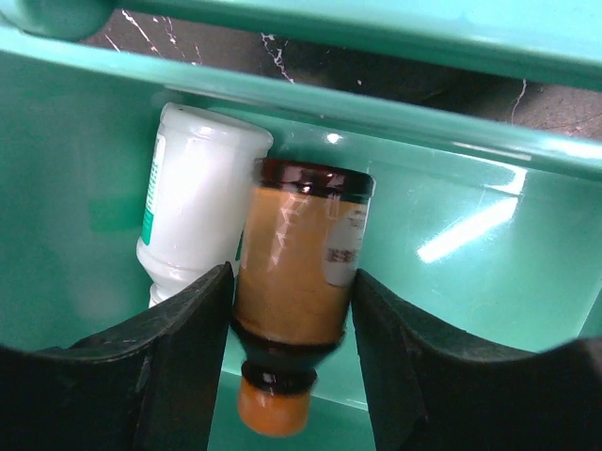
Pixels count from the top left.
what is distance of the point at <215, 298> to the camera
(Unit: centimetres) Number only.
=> 12.0
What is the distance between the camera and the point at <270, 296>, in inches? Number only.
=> 4.9
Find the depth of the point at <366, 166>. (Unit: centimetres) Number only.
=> 16.4
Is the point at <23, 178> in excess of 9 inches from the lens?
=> no
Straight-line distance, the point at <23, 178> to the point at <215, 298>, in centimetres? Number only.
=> 6.4
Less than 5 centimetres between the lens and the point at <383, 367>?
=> no
